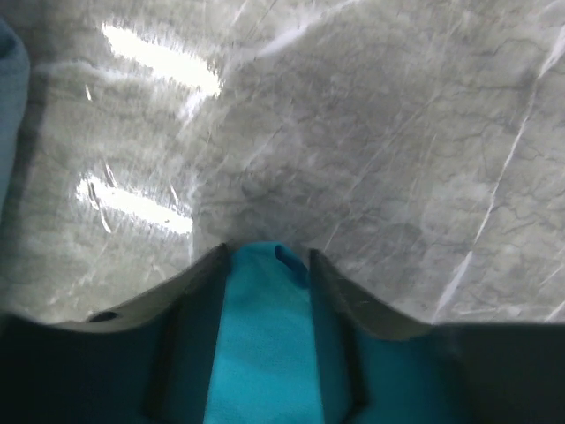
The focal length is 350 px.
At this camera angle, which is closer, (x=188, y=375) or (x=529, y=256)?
(x=188, y=375)

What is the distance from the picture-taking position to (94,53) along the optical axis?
0.405 ft

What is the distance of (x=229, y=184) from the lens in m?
0.143

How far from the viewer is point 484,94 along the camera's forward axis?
0.138 meters

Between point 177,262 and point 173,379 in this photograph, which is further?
point 177,262

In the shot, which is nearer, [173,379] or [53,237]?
[173,379]

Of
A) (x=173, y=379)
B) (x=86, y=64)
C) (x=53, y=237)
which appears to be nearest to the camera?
(x=173, y=379)

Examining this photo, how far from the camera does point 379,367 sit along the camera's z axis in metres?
0.049

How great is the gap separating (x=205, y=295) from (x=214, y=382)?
92 mm

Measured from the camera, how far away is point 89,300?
15.7 cm

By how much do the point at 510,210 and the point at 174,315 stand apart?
15.3 centimetres

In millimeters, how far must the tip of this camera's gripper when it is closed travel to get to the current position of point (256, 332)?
40

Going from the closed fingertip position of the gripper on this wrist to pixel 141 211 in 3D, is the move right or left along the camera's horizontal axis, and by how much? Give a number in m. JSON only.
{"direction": "left", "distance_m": 0.053}

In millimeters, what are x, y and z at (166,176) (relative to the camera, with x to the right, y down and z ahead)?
(-47, -15, 140)

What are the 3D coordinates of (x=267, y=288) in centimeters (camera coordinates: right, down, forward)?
(-0.6, 3.3, 15.5)

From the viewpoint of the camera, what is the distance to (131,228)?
146mm

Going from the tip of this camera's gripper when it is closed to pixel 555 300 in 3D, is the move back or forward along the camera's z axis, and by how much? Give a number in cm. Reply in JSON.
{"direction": "forward", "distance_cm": 2.6}

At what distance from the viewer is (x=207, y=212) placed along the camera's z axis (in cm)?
14.6

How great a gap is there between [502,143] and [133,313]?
0.153m

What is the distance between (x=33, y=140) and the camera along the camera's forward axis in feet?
0.432

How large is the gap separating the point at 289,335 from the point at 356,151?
90 millimetres

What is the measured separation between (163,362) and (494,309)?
0.559 ft

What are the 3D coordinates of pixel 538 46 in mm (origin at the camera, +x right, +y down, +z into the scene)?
(100, -65, 133)

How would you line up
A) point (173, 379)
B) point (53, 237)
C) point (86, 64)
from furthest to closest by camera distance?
point (53, 237) > point (86, 64) > point (173, 379)

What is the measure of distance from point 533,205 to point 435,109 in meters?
0.068

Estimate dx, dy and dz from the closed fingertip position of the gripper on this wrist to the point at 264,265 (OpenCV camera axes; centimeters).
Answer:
(-0.1, 0.5, 0.3)

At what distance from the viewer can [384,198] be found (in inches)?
5.89
